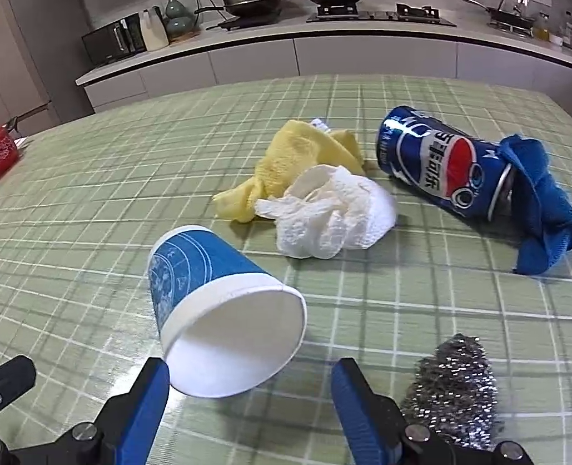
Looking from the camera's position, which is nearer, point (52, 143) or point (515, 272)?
point (515, 272)

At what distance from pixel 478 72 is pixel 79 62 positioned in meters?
2.312

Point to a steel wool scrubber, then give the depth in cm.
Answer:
(457, 400), 11.3 cm

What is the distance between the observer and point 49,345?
7.85 inches

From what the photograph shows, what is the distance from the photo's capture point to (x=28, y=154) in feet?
1.867

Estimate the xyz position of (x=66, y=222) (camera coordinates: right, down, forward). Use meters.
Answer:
(-0.240, -0.018, 0.321)

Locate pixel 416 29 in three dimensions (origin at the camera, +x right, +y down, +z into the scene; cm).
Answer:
(60.5, -92.6, 126.0)

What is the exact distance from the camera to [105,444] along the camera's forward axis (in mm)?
61

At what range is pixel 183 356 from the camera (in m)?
0.135

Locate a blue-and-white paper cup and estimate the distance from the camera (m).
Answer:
[212, 305], 0.122 m

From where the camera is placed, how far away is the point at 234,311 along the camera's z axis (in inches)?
5.59

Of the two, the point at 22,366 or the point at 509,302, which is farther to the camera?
the point at 509,302

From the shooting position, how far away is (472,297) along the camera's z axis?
189 millimetres

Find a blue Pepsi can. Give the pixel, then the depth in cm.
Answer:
[440, 166], 22.4 cm

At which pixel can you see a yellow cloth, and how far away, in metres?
[296,161], 0.246 metres

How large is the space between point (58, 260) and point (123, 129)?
307mm

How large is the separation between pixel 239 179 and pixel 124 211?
4.73 inches

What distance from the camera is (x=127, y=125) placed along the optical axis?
0.511 metres

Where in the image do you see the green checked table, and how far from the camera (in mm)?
[79, 205], 341 mm

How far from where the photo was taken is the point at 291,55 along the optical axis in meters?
1.465

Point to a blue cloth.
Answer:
(540, 205)

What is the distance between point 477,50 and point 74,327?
1.748 meters

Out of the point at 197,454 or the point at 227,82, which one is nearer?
the point at 197,454
